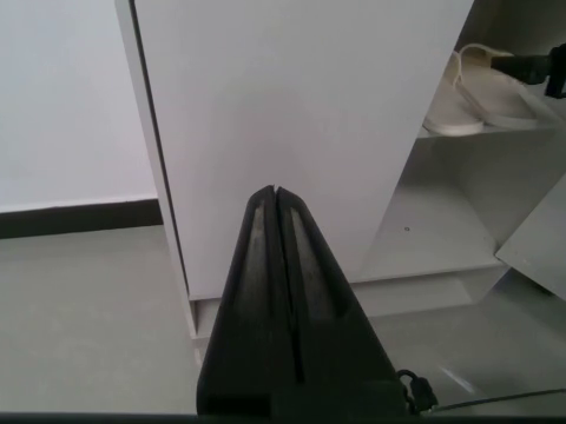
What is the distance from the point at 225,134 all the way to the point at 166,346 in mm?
375

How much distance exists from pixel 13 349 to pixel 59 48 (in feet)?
1.360

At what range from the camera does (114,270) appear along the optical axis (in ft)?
1.944

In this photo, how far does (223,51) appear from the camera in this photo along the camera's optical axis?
0.781 feet

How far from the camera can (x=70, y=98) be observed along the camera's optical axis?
18.69 inches

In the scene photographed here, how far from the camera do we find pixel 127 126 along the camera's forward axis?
20.42 inches

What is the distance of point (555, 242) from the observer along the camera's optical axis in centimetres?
46.6

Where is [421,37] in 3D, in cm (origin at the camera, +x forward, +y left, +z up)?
(26.4, -9.0, 11.5)

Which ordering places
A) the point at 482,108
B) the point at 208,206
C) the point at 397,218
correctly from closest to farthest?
the point at 208,206
the point at 482,108
the point at 397,218

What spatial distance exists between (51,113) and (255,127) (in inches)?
13.98

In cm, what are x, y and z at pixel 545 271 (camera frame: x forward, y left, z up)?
(49.1, -31.2, -7.2)

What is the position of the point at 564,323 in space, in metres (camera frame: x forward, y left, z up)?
(0.634, -0.430, -0.172)

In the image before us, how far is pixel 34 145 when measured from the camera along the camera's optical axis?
50.9cm

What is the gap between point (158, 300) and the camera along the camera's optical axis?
57.2 centimetres

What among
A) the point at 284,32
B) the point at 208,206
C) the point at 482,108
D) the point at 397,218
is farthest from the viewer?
the point at 397,218

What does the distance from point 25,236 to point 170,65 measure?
53.0 cm

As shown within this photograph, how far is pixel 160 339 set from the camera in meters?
0.538

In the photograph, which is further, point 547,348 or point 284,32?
point 547,348

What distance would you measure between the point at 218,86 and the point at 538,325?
62.6 centimetres

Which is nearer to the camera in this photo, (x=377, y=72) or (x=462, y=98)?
(x=377, y=72)

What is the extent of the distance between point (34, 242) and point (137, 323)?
24.0cm

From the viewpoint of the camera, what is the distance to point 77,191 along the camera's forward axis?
57.6cm

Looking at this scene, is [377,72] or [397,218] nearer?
[377,72]
